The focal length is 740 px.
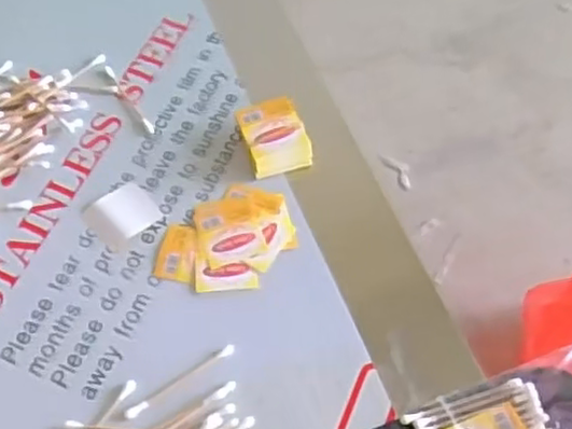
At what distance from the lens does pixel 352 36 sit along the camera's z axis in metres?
1.204

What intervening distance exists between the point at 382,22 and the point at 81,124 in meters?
0.799

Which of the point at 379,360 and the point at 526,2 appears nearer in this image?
the point at 379,360

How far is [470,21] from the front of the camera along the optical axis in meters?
1.249

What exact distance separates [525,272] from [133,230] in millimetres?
632

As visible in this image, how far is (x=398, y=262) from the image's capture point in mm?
469

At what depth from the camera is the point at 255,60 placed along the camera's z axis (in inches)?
22.21

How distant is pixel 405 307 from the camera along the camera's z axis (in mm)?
453

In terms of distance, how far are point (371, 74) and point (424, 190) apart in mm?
236

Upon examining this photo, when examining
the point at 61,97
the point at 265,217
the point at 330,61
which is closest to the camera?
the point at 265,217

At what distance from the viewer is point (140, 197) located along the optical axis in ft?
1.643

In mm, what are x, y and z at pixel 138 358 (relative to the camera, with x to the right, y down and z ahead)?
(-89, 87, 444)

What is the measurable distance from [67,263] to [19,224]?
1.80 inches

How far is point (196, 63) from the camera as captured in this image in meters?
0.562

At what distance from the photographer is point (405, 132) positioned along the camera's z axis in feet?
3.681

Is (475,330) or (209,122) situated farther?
(475,330)

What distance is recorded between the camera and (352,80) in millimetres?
1164

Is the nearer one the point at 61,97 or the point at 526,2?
the point at 61,97

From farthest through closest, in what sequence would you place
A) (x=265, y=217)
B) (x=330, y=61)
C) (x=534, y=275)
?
(x=330, y=61) > (x=534, y=275) > (x=265, y=217)

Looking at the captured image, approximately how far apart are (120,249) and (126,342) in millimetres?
65

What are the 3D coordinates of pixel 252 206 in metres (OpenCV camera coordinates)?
(-0.022, -0.005, 0.492)

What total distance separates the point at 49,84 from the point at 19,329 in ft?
0.624

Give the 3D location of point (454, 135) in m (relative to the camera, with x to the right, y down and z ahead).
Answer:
(0.251, -0.118, 1.106)
